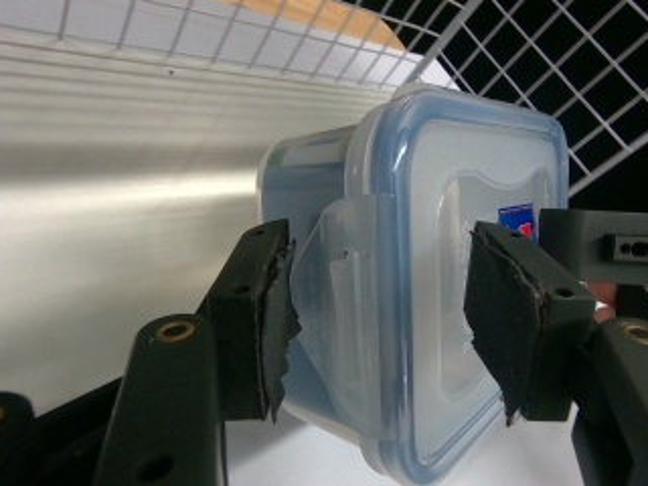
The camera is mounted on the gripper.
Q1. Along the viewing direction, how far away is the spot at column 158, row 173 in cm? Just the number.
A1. 18.8

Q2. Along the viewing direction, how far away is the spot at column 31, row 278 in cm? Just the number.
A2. 14.0

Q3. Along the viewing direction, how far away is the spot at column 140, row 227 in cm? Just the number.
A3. 17.0

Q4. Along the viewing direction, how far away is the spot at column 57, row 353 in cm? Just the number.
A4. 13.3

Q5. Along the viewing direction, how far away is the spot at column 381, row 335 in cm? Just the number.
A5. 8.9

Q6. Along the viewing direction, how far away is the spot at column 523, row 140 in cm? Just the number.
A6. 14.6

